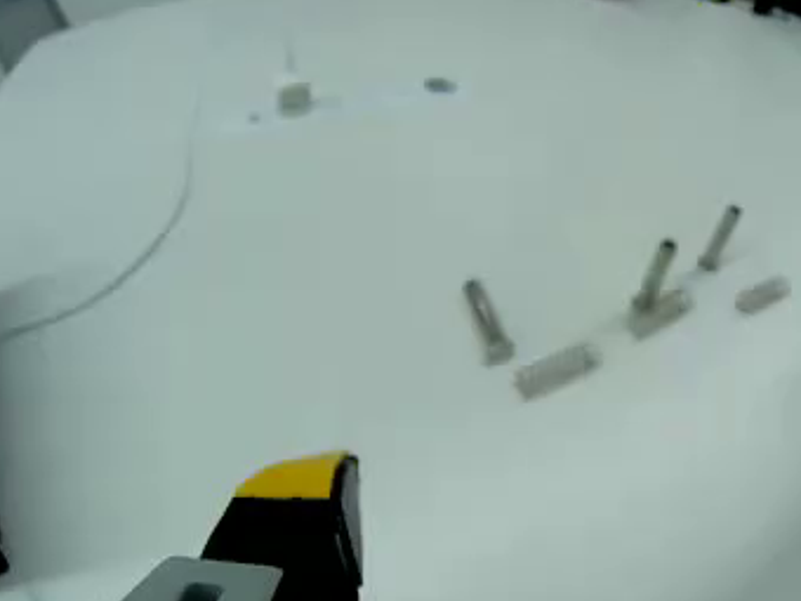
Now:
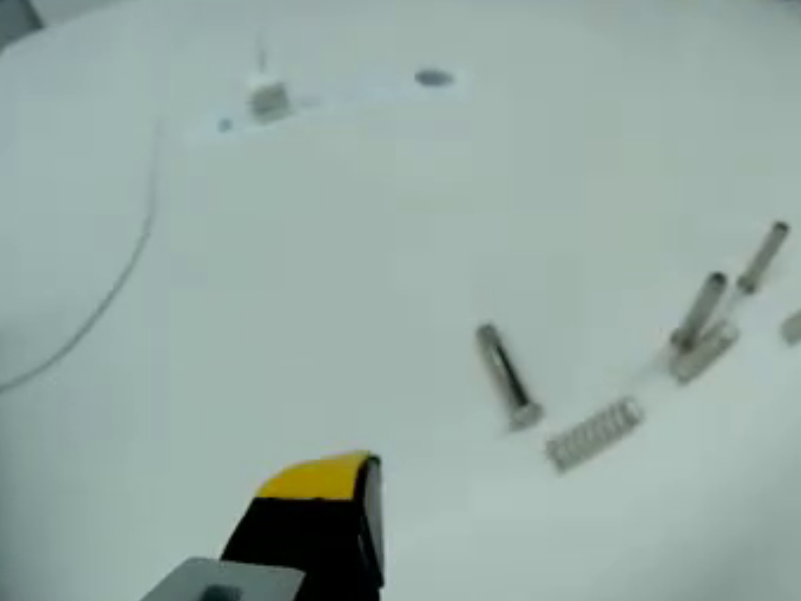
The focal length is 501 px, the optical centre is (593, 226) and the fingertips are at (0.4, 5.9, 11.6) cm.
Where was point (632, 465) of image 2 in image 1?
[591, 401]
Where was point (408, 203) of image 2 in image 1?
[412, 186]
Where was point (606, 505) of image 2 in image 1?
[564, 430]
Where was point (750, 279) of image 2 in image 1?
[710, 258]
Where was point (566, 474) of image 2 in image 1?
[531, 402]
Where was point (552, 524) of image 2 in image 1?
[516, 447]
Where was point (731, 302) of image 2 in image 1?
[689, 275]
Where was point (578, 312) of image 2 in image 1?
[551, 275]
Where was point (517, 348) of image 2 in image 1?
[496, 298]
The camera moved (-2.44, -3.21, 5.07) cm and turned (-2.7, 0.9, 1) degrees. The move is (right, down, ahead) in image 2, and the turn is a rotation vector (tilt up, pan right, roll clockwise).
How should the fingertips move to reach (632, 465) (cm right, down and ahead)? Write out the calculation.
Match in image 1: (591, 401)
Lens distortion: too large to triangulate
Depth by eye ≈ 22.8 cm
Right of the camera ≈ 1.9 cm
Down from the camera ≈ 11.9 cm
From the fingertips = (right, down, depth) - fingertips = (1.9, 11.9, 22.8) - (0.4, 5.9, 11.6) = (1.5, 6.0, 11.2) cm
Between the fingers? no
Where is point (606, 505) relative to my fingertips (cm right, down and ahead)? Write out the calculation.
Match in image 1: (564, 430)
Lens distortion: too large to triangulate
Depth by eye ≈ 20.9 cm
Right of the camera ≈ 0.6 cm
Down from the camera ≈ 13.1 cm
From the fingertips = (right, down, depth) - fingertips = (0.6, 13.1, 20.9) - (0.4, 5.9, 11.6) = (0.2, 7.2, 9.3) cm
Between the fingers? no
